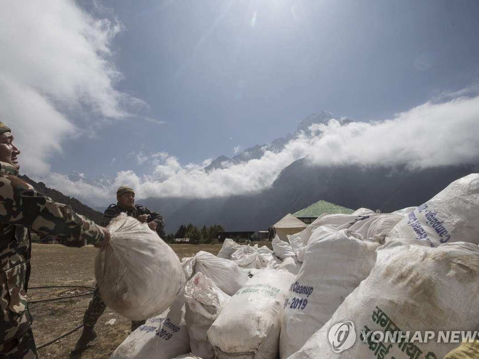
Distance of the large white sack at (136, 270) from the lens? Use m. 1.64
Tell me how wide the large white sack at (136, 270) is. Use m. 0.57
